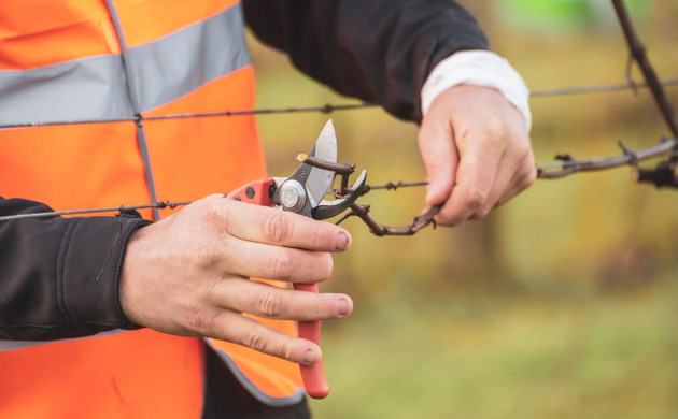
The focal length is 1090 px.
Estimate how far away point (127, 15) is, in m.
0.890
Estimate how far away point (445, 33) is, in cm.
99.6
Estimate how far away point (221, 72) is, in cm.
98.7
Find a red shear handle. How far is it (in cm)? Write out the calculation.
Position in the image: (306, 328)
Endpoints: (252, 182), (325, 396)
Span in pixels = √((325 − 252)² + (396 − 182)²) = 226 px
Real span ≈ 15.5 cm
Depth = focal length × real span ÷ span in pixels = 1090 × 15.5 ÷ 226 = 74.8 cm
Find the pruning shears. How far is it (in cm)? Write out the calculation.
Position in the image: (308, 205)
Endpoints: (312, 396), (327, 121)
Span in pixels = √((327 − 312)² + (396 − 121)²) = 275 px
Real span ≈ 18.8 cm
Depth = focal length × real span ÷ span in pixels = 1090 × 18.8 ÷ 275 = 74.5 cm
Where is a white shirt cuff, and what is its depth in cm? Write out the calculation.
Position in the image: (478, 76)
Endpoints: (431, 72), (526, 86)
Span in pixels = √((526 − 431)² + (86 − 72)²) = 96 px
Real span ≈ 8.5 cm
Depth = focal length × real span ÷ span in pixels = 1090 × 8.5 ÷ 96 = 96.5 cm
